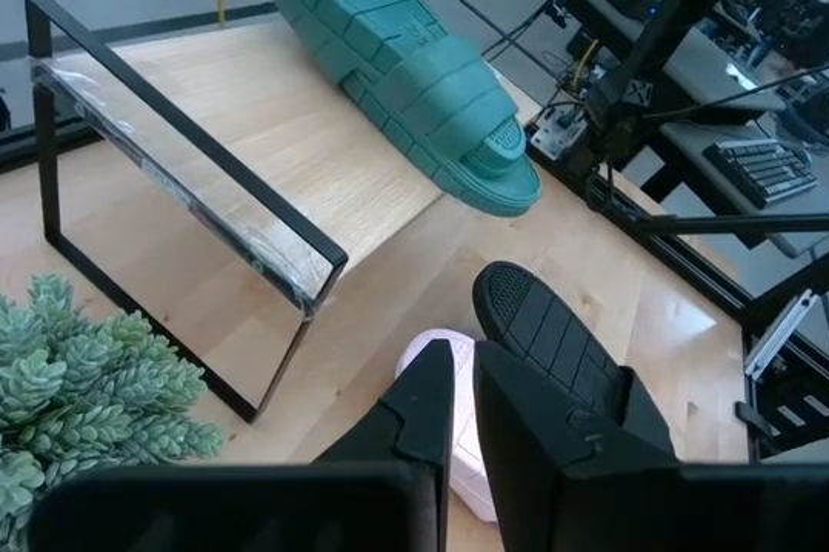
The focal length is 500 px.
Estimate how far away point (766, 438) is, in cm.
60.6
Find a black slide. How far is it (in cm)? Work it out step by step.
Location: (529, 322)
Edge pixels: (475, 282), (659, 411)
Size in pixels = sqrt((659 - 475)^2 + (411 - 282)^2) = 225 px
Physical size ≈ 21.0 cm
Depth = focal length * physical size / size in pixels = 500 * 21.0 / 225 = 46.7 cm
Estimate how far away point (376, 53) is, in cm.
33.3
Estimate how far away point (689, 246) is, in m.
0.794
